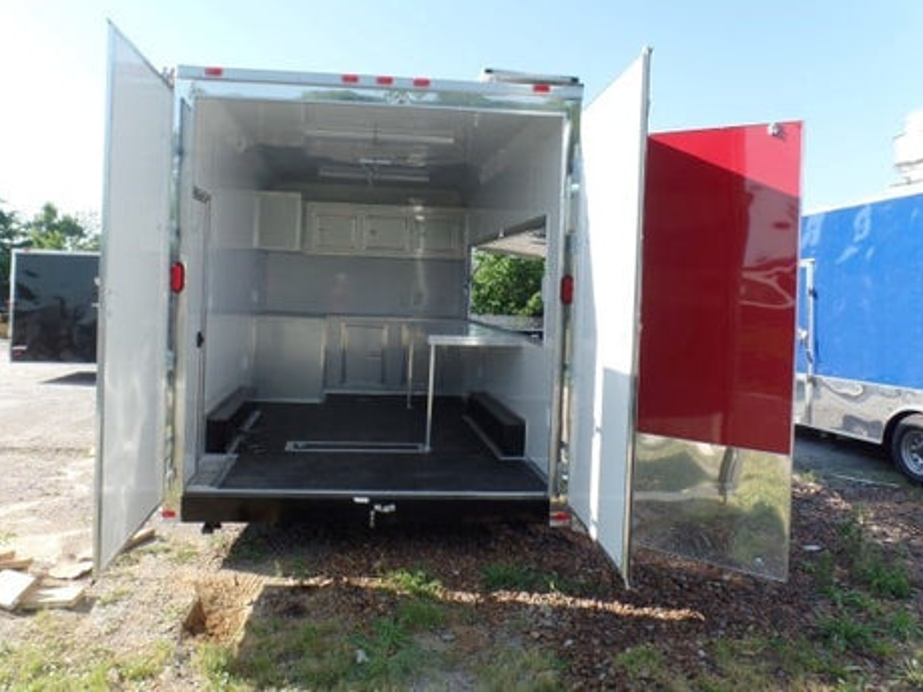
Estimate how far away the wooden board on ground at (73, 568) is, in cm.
317.9
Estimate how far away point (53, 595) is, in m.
2.90
